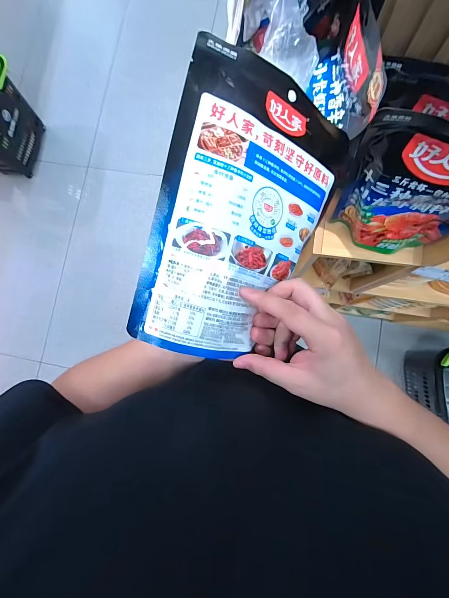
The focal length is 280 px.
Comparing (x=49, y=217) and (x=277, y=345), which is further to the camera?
(x=49, y=217)

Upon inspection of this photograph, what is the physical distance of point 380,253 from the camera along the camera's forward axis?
508 millimetres

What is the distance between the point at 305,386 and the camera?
25.5 centimetres

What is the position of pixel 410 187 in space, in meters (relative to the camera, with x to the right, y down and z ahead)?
(0.233, -0.140, 0.352)

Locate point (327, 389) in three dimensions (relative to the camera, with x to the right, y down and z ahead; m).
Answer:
(0.092, 0.081, 0.250)

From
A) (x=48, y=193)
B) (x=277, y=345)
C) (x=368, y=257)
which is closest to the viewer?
(x=277, y=345)

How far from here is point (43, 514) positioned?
250mm

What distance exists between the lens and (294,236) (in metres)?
0.275

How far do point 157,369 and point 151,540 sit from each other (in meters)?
0.185

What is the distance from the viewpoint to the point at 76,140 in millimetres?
1918

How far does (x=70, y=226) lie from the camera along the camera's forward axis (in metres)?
1.787

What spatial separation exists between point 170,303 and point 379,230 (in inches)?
15.17

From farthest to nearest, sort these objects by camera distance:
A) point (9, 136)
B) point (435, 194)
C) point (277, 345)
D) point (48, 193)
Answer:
1. point (48, 193)
2. point (9, 136)
3. point (435, 194)
4. point (277, 345)

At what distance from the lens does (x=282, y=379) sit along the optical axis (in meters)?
0.259

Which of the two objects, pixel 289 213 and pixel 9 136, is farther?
pixel 9 136

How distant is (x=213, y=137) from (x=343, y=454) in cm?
35.5

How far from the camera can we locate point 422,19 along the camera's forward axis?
30.8cm

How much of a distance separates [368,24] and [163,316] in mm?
381

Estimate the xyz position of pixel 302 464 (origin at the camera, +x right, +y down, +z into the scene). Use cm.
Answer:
(9.5, 20.2, 34.3)

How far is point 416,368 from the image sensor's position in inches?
50.86

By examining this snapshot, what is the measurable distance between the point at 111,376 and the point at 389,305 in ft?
3.451

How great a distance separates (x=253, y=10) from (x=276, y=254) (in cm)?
46.0
